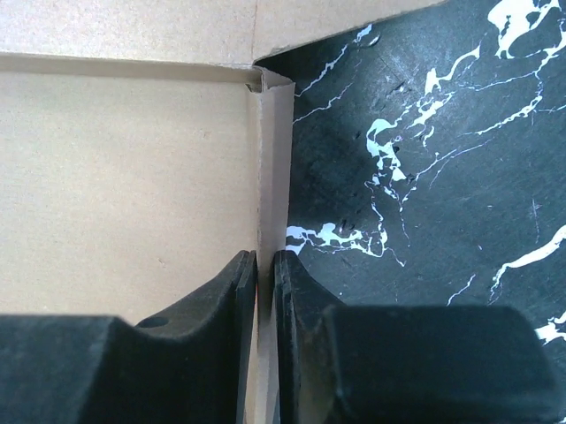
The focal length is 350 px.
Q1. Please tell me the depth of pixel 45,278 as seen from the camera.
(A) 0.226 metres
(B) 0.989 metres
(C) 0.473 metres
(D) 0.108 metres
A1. (A)

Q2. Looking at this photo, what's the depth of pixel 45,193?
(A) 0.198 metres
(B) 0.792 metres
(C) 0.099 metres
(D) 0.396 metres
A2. (A)

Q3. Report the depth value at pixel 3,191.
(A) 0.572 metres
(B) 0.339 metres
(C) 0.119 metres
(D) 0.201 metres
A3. (D)

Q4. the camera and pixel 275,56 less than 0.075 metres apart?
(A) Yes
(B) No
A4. (B)

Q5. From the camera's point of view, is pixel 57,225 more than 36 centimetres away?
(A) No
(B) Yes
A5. (A)

